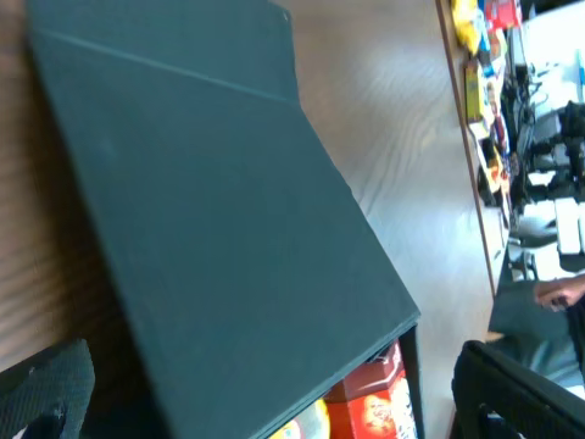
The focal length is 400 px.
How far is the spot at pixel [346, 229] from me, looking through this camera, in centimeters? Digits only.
25.5

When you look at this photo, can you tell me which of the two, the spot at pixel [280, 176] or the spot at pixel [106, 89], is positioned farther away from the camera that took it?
spot at pixel [280, 176]

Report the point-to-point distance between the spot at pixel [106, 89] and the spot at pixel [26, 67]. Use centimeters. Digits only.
3.1

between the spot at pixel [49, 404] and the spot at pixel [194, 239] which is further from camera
spot at pixel [194, 239]

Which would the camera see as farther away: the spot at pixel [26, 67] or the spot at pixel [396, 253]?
spot at pixel [396, 253]

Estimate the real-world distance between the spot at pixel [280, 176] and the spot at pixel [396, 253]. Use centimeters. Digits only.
27.0

